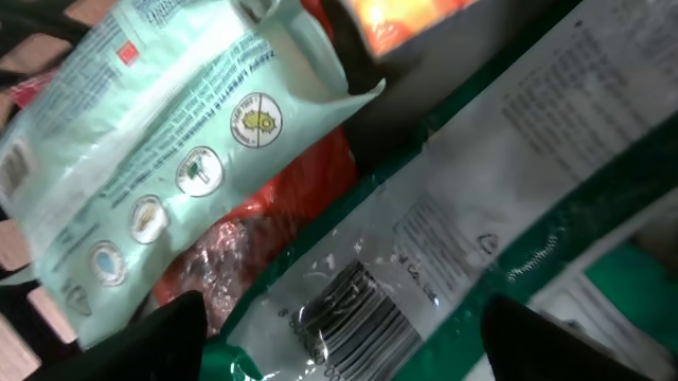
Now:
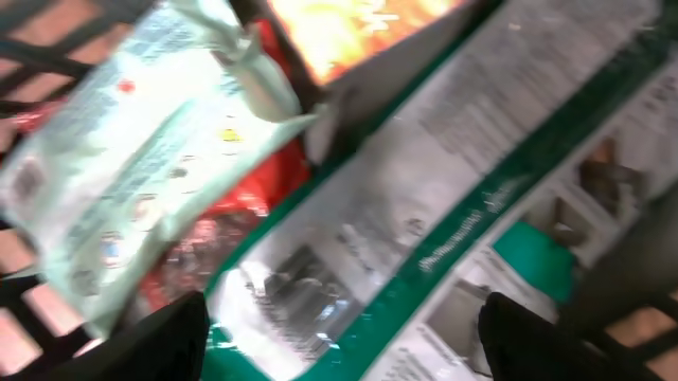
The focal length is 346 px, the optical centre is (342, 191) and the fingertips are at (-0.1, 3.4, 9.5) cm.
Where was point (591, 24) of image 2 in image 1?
out of view
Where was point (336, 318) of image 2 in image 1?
[389, 354]
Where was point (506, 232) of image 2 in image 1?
[607, 256]
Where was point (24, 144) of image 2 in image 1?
[15, 123]
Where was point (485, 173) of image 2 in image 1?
[584, 180]
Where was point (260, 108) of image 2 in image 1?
[297, 84]
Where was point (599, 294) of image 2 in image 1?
out of view
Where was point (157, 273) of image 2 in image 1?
[170, 281]
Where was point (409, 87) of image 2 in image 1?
[494, 63]
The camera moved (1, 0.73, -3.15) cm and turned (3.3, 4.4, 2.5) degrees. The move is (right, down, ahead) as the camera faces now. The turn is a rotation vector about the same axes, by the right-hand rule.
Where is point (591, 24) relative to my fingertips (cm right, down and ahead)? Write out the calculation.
Match in image 1: out of view, so can't triangulate
Depth by eye ≈ 15.3 cm
Right of the camera ≈ 11.2 cm
Down from the camera ≈ -7.5 cm
Offset = (right, down, depth) - fingertips = (11.2, -7.5, 15.3) - (-0.1, 3.4, 9.5) = (11.3, -10.9, 5.8) cm
If I closed now, would that point be between the fingertips? no
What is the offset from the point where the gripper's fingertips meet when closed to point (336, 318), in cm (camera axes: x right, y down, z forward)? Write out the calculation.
Match in image 1: (389, 354)
Lens distortion: small
Corrected for the turn = (389, 354) rotated by (-3.3, -4.4, -2.5) degrees = (371, 376)
Disparity in y = 376 - 318 = 58 px
Pixels from centre = 376 - 191 = 185 px
Depth = (focal length · move down - pixels from centre · move ahead) / disparity = (346 · 0.73 - 185 · (-3.15)) / 58 = (252.58 - (-582.75)) / 58 = 835.33 / 58 = 14.4 cm
Right of the camera = (x - centre x) · depth / focal length = (336 - 342) · 14.4 / 346 = -0.2 cm
Down from the camera = (y - centre y) · depth / focal length = (318 - 191) · 14.4 / 346 = 5.3 cm
Offset = (right, down, depth) - fingertips = (-0.2, 5.3, 14.4) - (-0.1, 3.4, 9.5) = (-0.1, 1.9, 4.9) cm
If I closed now, would that point be between the fingertips? no
